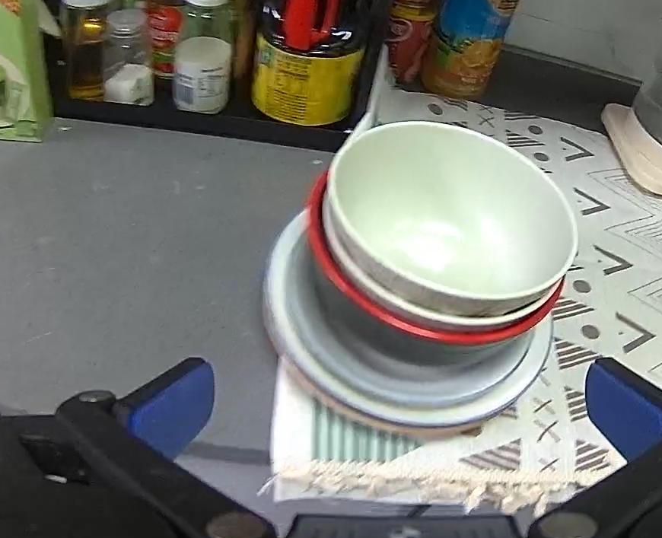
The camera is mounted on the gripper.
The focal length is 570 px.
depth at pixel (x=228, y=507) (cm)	7
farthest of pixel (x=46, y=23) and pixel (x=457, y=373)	pixel (x=46, y=23)
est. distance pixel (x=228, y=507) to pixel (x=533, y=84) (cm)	69
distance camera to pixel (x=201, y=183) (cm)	48
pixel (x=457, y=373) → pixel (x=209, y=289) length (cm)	19
